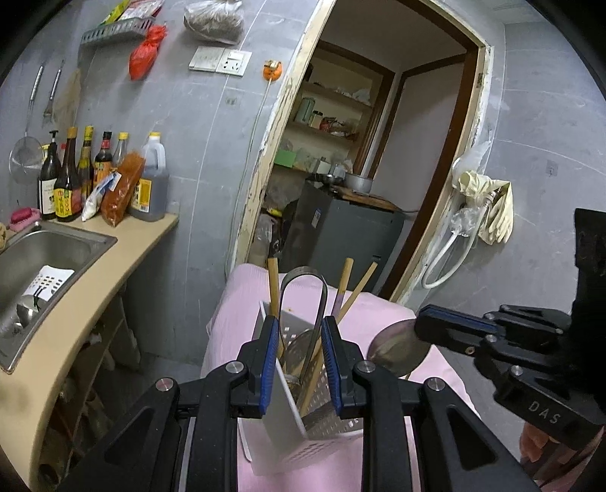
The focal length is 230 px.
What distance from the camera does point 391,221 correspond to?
1211 millimetres

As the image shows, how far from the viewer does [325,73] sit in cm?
149.0

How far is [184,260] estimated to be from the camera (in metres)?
0.733

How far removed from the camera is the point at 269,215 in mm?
1844

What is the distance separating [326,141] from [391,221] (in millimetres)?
1072

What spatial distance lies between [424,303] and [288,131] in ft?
5.428

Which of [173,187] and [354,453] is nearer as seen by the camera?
[354,453]

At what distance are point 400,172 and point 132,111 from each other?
4.945 feet

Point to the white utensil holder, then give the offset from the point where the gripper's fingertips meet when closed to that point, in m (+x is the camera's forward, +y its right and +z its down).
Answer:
[288,416], offset (-0.020, -0.006, 0.051)

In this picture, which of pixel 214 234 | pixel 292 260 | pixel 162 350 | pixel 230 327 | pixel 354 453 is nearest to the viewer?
pixel 354 453

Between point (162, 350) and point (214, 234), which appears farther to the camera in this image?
point (162, 350)

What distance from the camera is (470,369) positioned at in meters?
0.629

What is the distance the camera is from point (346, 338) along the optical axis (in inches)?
16.27

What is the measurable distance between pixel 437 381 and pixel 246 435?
21.9cm

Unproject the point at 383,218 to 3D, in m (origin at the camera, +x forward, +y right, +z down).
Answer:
(1.191, 0.454, -0.247)

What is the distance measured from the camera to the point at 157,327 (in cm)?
84.8

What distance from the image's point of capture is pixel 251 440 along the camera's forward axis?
181 mm

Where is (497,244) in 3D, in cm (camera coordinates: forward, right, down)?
(63.0, 73.1, -7.2)
